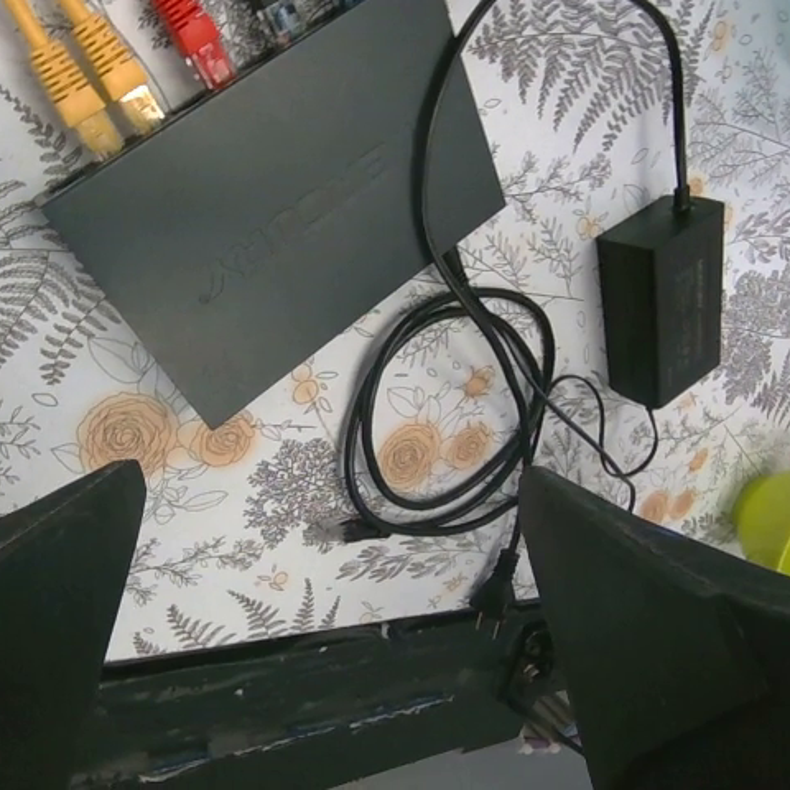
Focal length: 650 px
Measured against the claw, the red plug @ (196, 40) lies left.
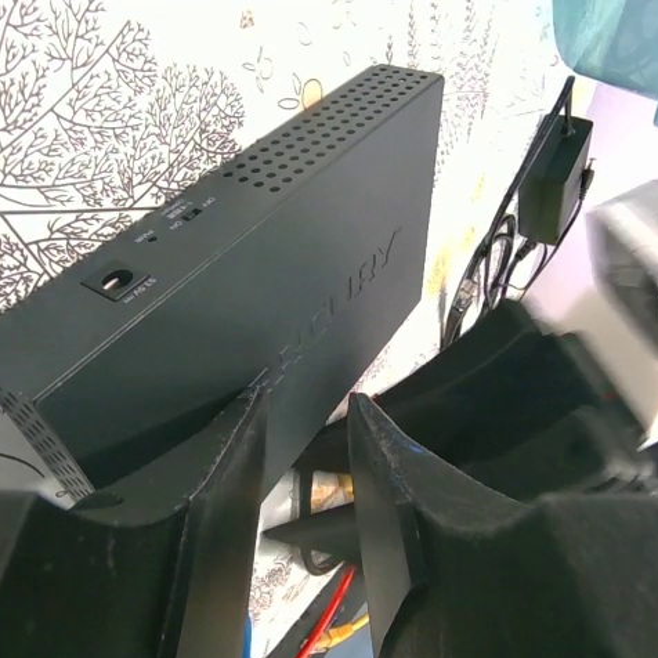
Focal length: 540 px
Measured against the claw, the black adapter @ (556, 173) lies right.
